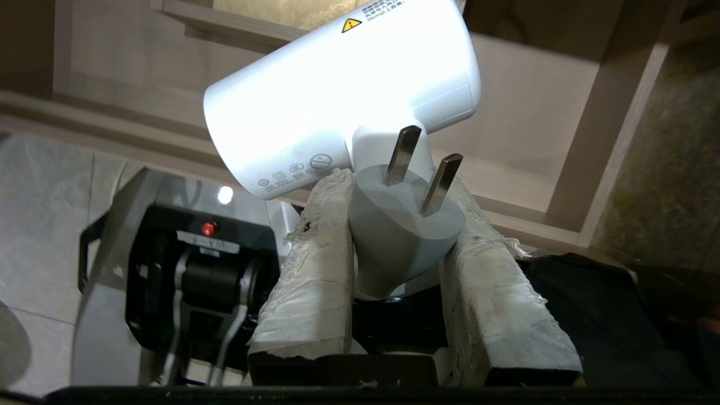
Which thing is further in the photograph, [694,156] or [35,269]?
[35,269]

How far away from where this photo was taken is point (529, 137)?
62.7cm

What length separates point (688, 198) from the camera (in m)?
0.50

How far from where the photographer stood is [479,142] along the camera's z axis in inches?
25.04

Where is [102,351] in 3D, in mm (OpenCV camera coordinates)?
(-542, 309, 756)

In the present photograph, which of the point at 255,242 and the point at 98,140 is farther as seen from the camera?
the point at 255,242

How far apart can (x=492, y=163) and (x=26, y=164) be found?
3.456 feet

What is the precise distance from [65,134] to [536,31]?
2.352 feet

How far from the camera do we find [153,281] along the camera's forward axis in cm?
75.0

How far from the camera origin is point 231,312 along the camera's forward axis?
0.78m

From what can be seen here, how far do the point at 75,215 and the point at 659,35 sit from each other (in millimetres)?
1191

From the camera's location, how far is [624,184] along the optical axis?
632 mm

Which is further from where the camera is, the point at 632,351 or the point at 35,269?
the point at 35,269

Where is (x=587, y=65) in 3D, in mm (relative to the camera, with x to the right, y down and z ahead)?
(376, -230, 598)

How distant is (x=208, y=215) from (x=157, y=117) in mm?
198

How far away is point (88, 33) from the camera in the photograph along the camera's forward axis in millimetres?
605

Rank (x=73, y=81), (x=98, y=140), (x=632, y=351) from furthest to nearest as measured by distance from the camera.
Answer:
(x=73, y=81), (x=98, y=140), (x=632, y=351)

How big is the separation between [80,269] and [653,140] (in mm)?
1096

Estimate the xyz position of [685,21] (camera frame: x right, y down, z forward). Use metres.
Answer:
(0.438, -0.246, 0.486)

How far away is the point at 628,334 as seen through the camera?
304mm

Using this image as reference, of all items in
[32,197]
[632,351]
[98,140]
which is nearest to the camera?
[632,351]

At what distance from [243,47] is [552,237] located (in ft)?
1.88

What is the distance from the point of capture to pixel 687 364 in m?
0.28
